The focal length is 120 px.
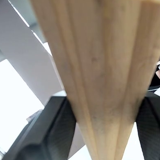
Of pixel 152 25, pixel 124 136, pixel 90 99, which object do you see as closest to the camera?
pixel 152 25

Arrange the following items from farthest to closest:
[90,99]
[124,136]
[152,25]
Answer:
[124,136] > [90,99] > [152,25]

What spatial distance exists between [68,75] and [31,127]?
0.031 metres

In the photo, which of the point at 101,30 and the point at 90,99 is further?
the point at 90,99

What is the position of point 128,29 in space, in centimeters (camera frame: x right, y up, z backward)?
(2.0, 2.0, -4.9)

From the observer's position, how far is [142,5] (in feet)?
0.144

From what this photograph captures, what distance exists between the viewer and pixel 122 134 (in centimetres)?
9.2

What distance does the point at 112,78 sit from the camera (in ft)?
0.206

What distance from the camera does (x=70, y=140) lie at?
0.078 meters

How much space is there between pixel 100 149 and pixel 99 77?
3.22 inches

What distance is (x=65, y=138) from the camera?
7.2cm

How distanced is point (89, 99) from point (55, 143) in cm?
2.8

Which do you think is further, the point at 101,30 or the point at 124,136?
the point at 124,136

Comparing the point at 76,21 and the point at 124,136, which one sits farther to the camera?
the point at 124,136

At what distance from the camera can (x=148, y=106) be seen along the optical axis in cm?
6.3

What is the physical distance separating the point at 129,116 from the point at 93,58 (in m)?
0.046

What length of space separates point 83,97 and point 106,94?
0.014 meters

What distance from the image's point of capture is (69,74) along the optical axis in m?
0.067

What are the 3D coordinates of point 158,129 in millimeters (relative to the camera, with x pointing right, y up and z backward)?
(38, -24, -54)

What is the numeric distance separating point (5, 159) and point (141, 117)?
0.226 feet

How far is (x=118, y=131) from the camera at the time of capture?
8.8cm

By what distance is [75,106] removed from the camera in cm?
7.8

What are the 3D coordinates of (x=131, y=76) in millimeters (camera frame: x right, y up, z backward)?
(26, 2, -61)
